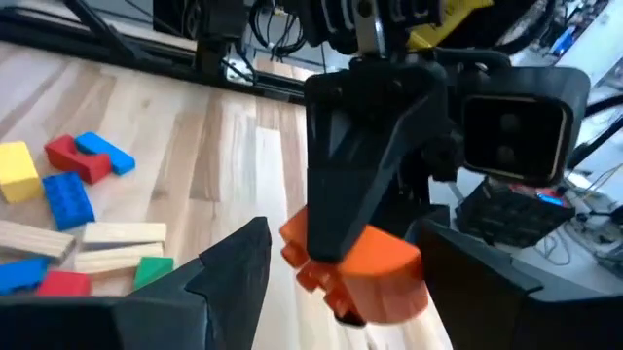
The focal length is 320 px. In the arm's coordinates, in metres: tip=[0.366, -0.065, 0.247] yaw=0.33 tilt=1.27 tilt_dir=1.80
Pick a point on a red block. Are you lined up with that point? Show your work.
Red block: pixel (91, 165)
Spot straight below the gripper: (347, 231)
Gap right in the image ≈ -0.211 m
Gap up in the image ≈ 0.214 m
Image right, in the arm's axes = (cos(yaw), sin(yaw)) = (cos(0.33), sin(0.33)) = (0.946, 0.324)
Image up, in the arm's axes = (-sin(yaw), cos(yaw)) = (-0.324, 0.946)
Move = gap right × image right + gap up × image up = -0.211 × (0.946, 0.324) + 0.214 × (-0.324, 0.946) = (-0.269, 0.134) m
Goal = tip + move = (0.366, -0.065) + (-0.269, 0.134) = (0.097, 0.069) m
Length of the move = √((-0.269)² + 0.134²) = 0.301 m
Lined up (within 0.02 m)? 0.301 ≥ 0.02, so no
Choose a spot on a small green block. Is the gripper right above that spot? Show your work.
Small green block: pixel (154, 266)
Spot straight below the gripper: (347, 231)
Gap right in the image ≈ -0.102 m
Gap up in the image ≈ 0.108 m (as if seen from straight overhead; perspective puts the point's pixel below the landing spot)
Image right, in the arm's axes = (cos(yaw), sin(yaw)) = (cos(0.33), sin(0.33)) = (0.946, 0.324)
Image up, in the arm's axes = (-sin(yaw), cos(yaw)) = (-0.324, 0.946)
Move = gap right × image right + gap up × image up = -0.102 × (0.946, 0.324) + 0.108 × (-0.324, 0.946) = (-0.131, 0.069) m
Goal = tip + move = (0.366, -0.065) + (-0.131, 0.069) = (0.235, 0.004) m
Length of the move = √((-0.131)² + 0.069²) = 0.148 m
Lined up (within 0.02 m)? 0.148 ≥ 0.02, so no
